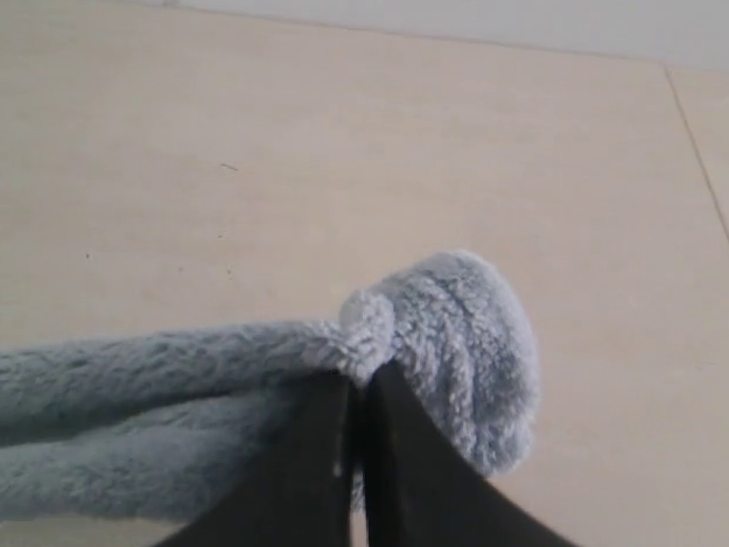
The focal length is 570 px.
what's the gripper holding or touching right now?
a fluffy grey cloth
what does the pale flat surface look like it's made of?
light wood
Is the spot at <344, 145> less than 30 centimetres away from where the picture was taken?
No.
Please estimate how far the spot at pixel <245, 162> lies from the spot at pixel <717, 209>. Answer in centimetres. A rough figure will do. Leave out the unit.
45
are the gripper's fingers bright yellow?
no, the gripper's fingers are dark, close to black.
